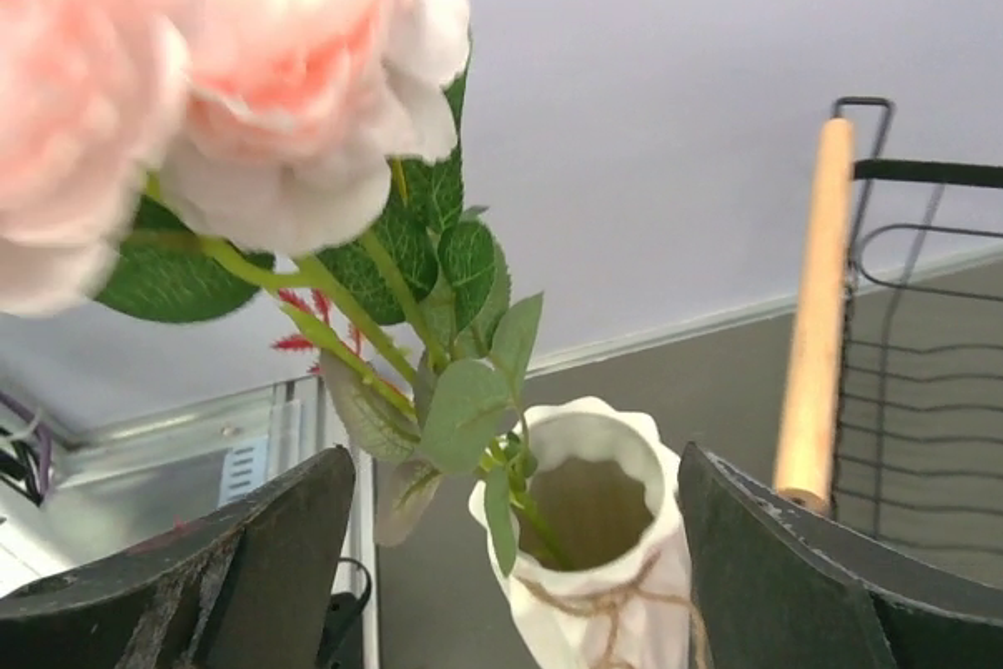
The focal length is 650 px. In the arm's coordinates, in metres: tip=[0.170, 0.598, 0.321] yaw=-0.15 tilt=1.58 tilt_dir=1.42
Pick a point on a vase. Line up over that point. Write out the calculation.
Vase: at (597, 619)
Going straight down, the gripper lands at: (555, 601)
Offset right in the picture ≈ 0.013 m
Offset up in the picture ≈ -0.002 m
Picture right, in the arm's axes = (cos(yaw), sin(yaw)) = (cos(-0.15), sin(-0.15)) = (0.989, -0.149)
Picture up, in the arm's axes = (-sin(yaw), cos(yaw)) = (0.149, 0.989)
Move = offset right · picture right + offset up · picture up = 0.013 · (0.989, -0.149) + (-0.002) · (0.149, 0.989) = (0.013, -0.004) m
Target = tip + move = (0.170, 0.598) + (0.013, -0.004) = (0.183, 0.594) m
Distance to move = √(0.013² + (-0.004)²) = 0.014 m
Lined up already (within 0.02 m)? 0.014 < 0.02, so yes
